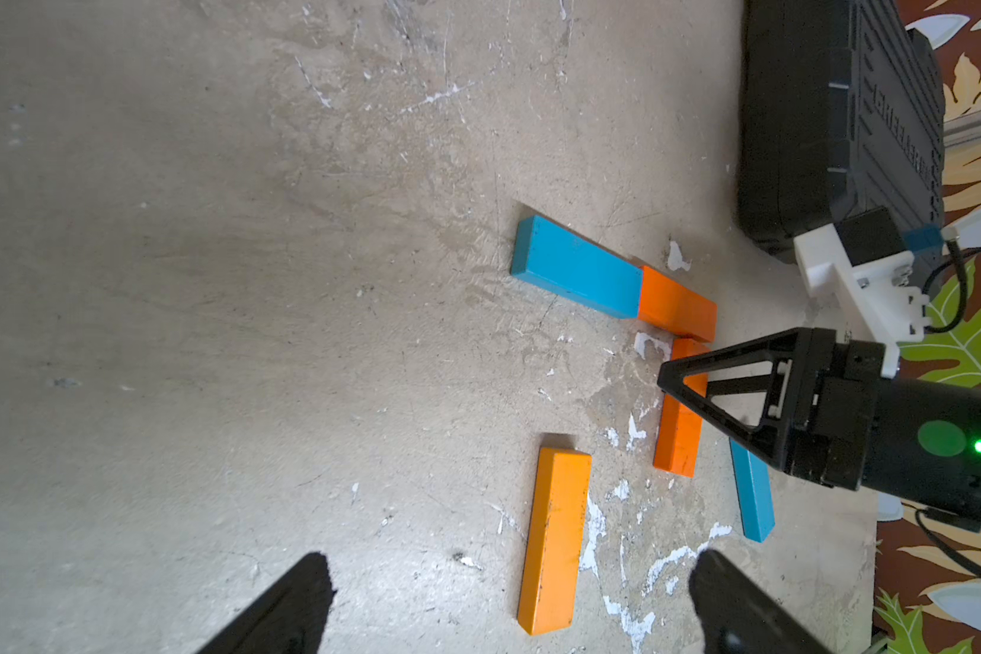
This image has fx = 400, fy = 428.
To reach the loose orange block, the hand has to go right.
